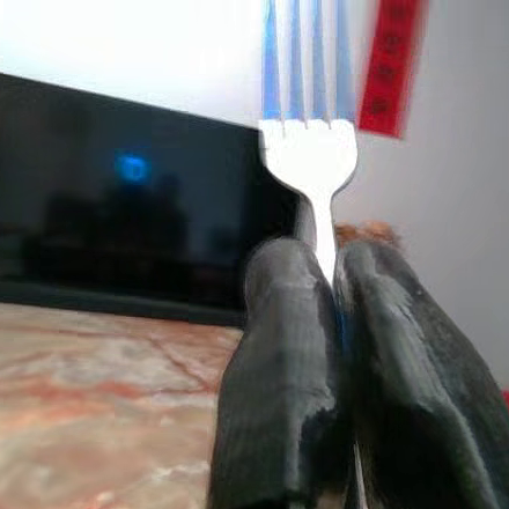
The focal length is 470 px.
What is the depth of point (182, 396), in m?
0.578
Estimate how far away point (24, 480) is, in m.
0.374
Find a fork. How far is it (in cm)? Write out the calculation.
Position in the image: (310, 153)
Endpoints: (260, 144), (355, 138)
Span in pixels = sqrt((355 - 260)**2 + (144 - 138)**2) = 95 px
Actual span ~ 2.4 cm
Distance from the camera = focal length * actual span / span in pixels = 470 * 2.4 / 95 = 11.9 cm
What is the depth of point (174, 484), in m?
0.398
